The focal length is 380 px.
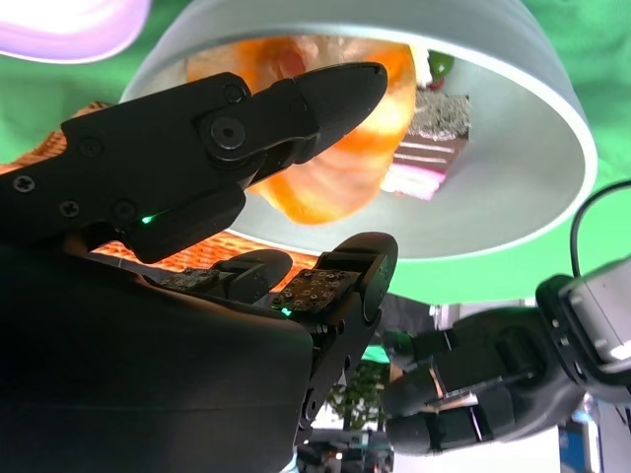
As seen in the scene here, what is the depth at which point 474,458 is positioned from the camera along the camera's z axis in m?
2.096

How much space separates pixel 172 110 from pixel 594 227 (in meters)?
0.413

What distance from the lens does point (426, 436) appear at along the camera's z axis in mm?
240

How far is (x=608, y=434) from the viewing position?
307.0 centimetres

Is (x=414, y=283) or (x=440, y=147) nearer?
(x=440, y=147)

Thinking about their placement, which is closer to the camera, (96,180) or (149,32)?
(96,180)

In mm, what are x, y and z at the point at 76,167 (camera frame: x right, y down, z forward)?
(-41, -12, 64)

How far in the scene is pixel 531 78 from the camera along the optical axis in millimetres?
98

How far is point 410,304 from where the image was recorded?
1226mm

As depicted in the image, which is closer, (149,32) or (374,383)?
(149,32)

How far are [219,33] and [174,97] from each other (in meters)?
0.039

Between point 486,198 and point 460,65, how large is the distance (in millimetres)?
73

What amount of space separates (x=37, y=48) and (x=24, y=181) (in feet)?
0.707

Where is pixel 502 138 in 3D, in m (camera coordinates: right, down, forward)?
(0.099, -0.052, 0.206)

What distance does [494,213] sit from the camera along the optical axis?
210 millimetres

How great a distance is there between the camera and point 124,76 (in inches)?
10.08

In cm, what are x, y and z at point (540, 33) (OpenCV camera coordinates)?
(7.0, -6.3, 11.9)

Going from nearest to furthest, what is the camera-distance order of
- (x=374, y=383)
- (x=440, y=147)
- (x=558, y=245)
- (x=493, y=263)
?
(x=440, y=147)
(x=558, y=245)
(x=493, y=263)
(x=374, y=383)

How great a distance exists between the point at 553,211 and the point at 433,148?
0.062 metres

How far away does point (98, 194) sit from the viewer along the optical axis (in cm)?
6.6

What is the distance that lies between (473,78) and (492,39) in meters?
0.109

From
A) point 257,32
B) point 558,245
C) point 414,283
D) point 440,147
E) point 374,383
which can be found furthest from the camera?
point 374,383

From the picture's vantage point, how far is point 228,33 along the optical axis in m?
0.100
